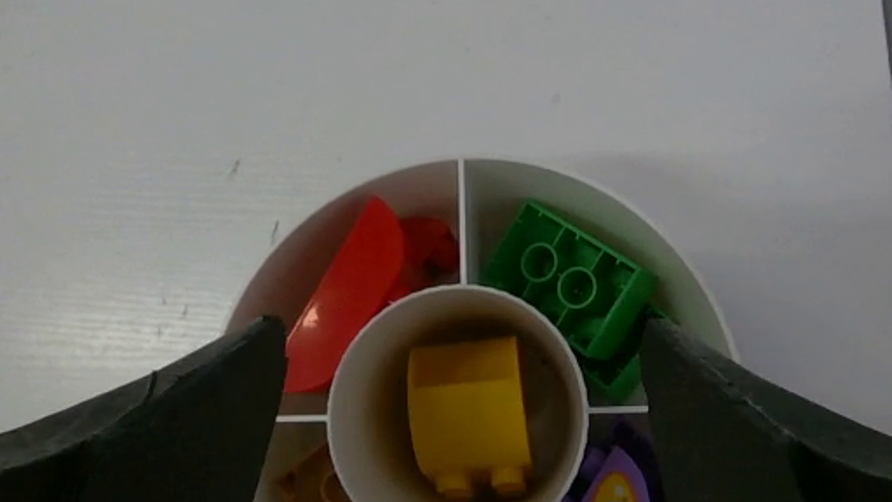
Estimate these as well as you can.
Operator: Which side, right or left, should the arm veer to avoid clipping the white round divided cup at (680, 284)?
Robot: left
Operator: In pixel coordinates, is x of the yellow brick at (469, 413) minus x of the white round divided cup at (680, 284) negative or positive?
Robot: negative
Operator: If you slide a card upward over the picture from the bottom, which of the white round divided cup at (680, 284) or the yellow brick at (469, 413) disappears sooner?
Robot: the yellow brick
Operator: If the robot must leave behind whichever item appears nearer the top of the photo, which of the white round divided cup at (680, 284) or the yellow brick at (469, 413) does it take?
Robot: the yellow brick
